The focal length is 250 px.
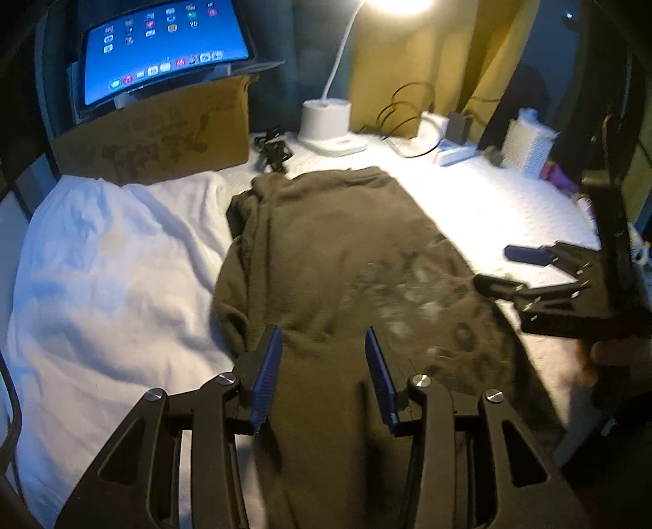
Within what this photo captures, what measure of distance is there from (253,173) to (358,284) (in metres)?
0.206

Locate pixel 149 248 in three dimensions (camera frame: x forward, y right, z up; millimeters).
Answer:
(157, -133, 16)

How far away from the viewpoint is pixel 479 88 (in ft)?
1.113

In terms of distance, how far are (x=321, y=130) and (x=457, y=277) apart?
0.305 meters

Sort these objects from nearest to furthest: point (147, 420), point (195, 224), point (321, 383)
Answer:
point (147, 420) → point (321, 383) → point (195, 224)

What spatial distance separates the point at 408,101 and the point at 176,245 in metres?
0.452

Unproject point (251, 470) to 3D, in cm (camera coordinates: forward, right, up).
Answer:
(9.0, -3.6, -9.9)

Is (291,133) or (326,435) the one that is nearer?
(326,435)

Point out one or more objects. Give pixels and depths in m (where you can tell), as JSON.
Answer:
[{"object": "lit tablet", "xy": [163, 49]}, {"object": "cardboard box", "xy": [163, 138], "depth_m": 0.223}, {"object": "olive-green garment", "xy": [338, 261], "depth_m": 0.170}, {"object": "white cloth", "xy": [105, 277]}]

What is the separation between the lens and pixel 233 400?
0.068 meters

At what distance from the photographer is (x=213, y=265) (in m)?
0.157

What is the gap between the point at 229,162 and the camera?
11.89 inches

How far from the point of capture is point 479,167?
414 millimetres

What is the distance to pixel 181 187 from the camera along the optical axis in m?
0.194

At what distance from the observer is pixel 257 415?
6.5cm

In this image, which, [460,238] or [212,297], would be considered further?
[460,238]

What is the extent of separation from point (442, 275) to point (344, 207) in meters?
0.101

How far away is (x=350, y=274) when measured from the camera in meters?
0.167
